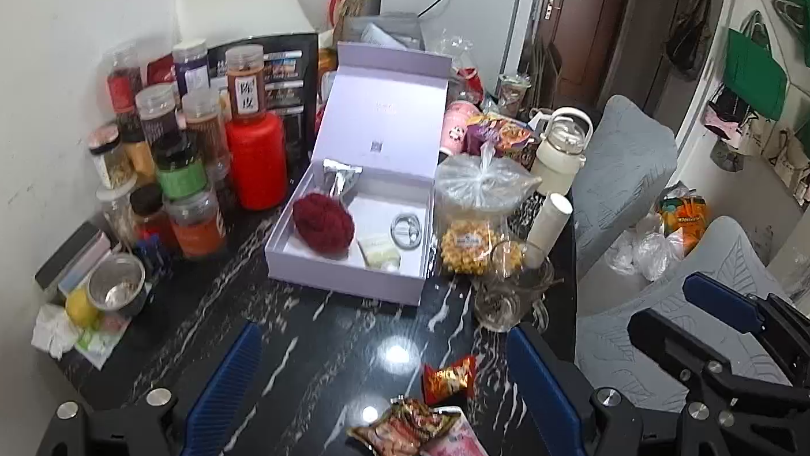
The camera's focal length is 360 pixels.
- Quick check: is the red knitted flower more than 60 mm wide?
- yes
- Could you check if the red bottle is to the left or right of the lilac gift box seen at x=386, y=105 in this image?
- left
- If the robot picked up the red bottle and carried it over to the red knitted flower, would it move up or down in the image?
- down
- the spot where the red knitted flower seen at x=322, y=220 is: what camera-relative move (left/right, up/down, forward/back) gets the lilac gift box seen at x=386, y=105 there?
- 97 mm to the left, 217 mm down, 122 mm back
